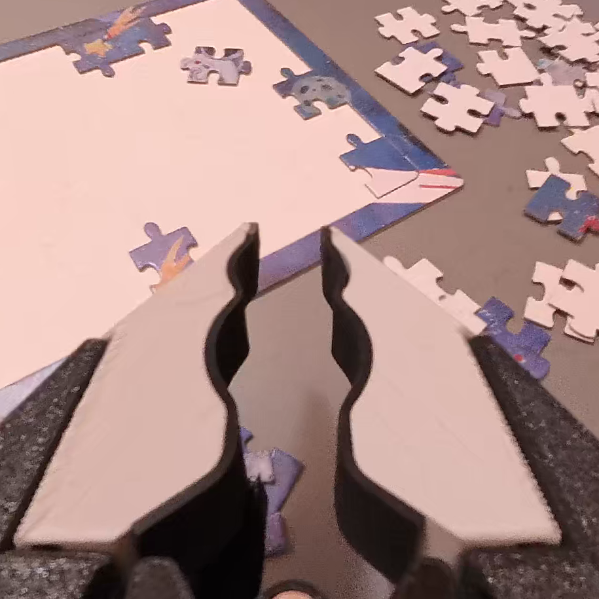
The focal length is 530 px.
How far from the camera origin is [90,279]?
21.4 cm

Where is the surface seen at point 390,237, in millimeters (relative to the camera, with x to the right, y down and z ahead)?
(40, -27, 232)

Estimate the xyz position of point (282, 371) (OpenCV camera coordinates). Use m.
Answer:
(-0.007, 0.027, 0.197)

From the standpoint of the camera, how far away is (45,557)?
0.062m

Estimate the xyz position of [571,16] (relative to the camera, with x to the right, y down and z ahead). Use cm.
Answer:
(17.3, -18.0, 33.0)

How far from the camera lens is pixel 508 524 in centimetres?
6.5

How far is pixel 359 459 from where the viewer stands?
0.241 ft

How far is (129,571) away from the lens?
65 millimetres

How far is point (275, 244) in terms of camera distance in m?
0.227

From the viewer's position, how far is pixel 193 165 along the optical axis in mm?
249

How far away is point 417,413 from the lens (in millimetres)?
80

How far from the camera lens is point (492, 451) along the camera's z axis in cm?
7.4
